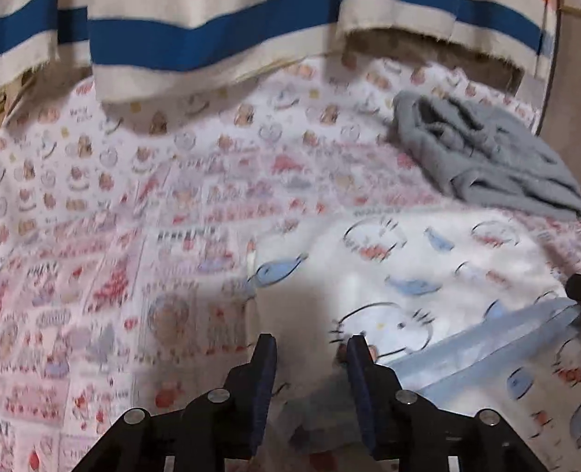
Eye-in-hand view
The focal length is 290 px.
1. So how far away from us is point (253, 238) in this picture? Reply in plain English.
It's roughly 22.5 centimeters from the lens.
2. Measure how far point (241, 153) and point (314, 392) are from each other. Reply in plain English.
It's about 33.6 centimeters.
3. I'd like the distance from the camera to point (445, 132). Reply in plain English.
Maybe 30.9 centimeters.
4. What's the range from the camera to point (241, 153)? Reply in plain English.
The depth is 37.9 centimeters.
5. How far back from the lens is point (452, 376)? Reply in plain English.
10.5 centimeters from the camera.
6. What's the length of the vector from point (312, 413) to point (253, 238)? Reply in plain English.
About 14.7 centimeters, straight-line.
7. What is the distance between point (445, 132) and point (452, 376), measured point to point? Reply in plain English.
About 31.0 centimeters.
